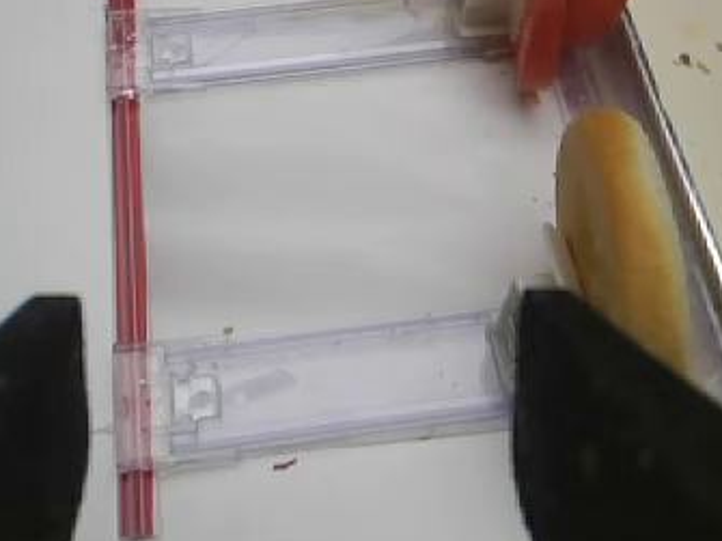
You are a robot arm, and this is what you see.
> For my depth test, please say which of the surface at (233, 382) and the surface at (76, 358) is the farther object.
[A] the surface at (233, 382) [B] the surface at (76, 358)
A
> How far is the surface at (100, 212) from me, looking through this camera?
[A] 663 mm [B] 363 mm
B
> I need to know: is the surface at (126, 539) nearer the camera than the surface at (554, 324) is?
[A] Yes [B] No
B
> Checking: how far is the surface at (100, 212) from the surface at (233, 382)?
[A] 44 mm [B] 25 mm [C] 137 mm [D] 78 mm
D
